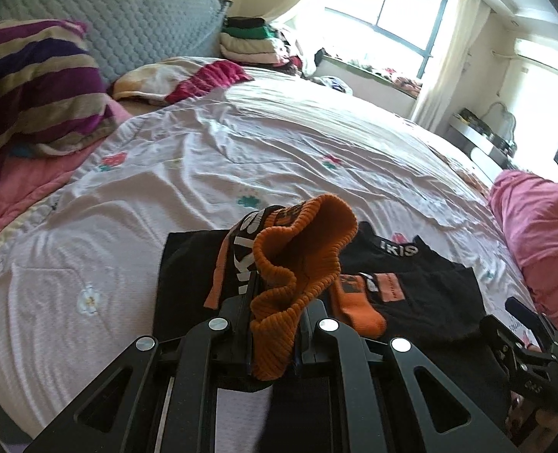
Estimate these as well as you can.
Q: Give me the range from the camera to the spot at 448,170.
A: 86.5 centimetres
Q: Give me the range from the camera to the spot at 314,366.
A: 6.3 centimetres
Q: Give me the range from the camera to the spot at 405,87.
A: 220.2 centimetres
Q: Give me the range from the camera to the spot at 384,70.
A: 227.4 centimetres
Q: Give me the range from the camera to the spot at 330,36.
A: 228.9 centimetres
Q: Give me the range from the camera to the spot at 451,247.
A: 43.4 centimetres
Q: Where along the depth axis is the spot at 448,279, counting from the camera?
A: 33.4 centimetres
